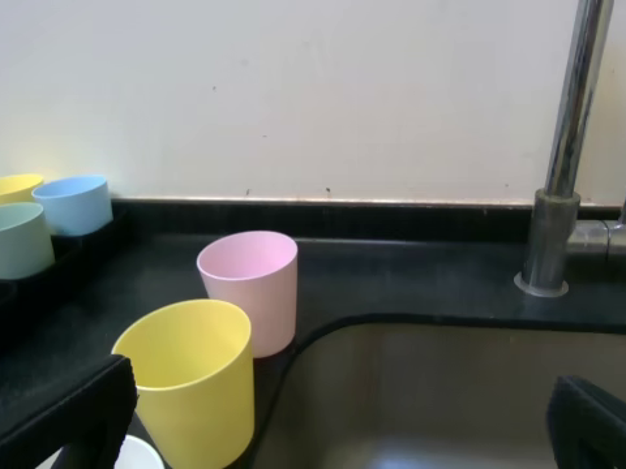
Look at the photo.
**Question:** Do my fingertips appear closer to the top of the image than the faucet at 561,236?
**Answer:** No

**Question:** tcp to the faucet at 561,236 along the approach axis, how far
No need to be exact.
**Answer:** 27 cm

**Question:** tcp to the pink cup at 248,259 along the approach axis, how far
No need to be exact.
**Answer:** 23 cm

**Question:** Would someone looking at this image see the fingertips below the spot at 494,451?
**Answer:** No

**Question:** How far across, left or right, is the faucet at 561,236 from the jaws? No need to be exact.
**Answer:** 19 cm to the right

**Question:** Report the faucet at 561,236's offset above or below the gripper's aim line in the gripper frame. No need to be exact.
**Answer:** 10 cm down

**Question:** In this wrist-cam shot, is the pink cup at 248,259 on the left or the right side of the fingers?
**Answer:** Left

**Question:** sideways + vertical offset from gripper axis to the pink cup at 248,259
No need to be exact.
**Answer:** 8 cm to the left, then 11 cm down

